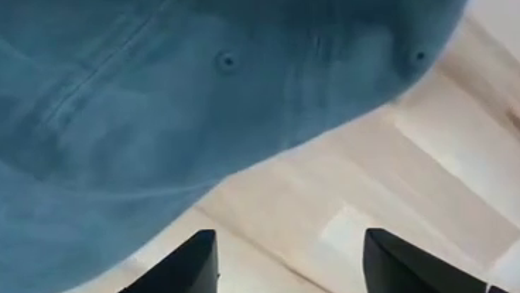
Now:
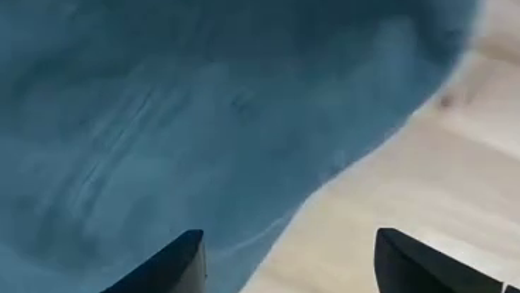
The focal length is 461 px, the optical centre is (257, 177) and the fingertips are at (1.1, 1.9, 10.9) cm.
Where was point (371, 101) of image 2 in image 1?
[341, 92]
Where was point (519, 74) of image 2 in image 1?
[454, 91]
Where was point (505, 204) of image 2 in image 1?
[413, 196]
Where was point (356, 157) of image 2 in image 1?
[316, 134]
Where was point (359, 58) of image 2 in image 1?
[341, 54]
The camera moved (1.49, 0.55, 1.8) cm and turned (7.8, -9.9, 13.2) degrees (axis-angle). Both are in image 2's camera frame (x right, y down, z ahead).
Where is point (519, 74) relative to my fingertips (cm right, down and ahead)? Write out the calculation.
Match in image 1: (454, 91)
Lens distortion: small
Without the rotation = (454, 91) rotated by (-7.8, 9.9, -13.2) degrees = (530, 95)
Disparity in y = 95 - 74 = 21 px
Pixels from centre = 95 - 177 = -82 px
Depth = (focal length * move down - pixels from centre * move ahead) / disparity = (461 * 0.55 - (-82) * 1.8) / 21 = (253.55 - (-147.6)) / 21 = 401.15 / 21 = 19.1 cm
Right of the camera = (x - centre x) * depth / focal length = (519 - 257) * 19.1 / 461 = 10.9 cm
Down from the camera = (y - centre y) * depth / focal length = (74 - 177) * 19.1 / 461 = -4.3 cm
From the fingertips = (right, down, depth) - fingertips = (10.9, -4.3, 19.1) - (1.1, 1.9, 10.9) = (9.8, -6.2, 8.2) cm
Would the fingertips close on that exact spot? no
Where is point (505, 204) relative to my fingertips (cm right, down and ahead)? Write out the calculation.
Match in image 1: (413, 196)
Lens distortion: small, but there's too little parallax to triangulate reliably
Depth by eye: about 21.1 cm
Right of the camera = (x - centre x) * depth / focal length = (505 - 257) * 21.1 / 461 = 11.4 cm
Down from the camera = (y - centre y) * depth / focal length = (204 - 177) * 21.1 / 461 = 1.2 cm
From the fingertips = (right, down, depth) - fingertips = (11.4, 1.2, 21.1) - (1.1, 1.9, 10.9) = (10.3, -0.7, 10.2) cm
Would the fingertips close on that exact spot? no
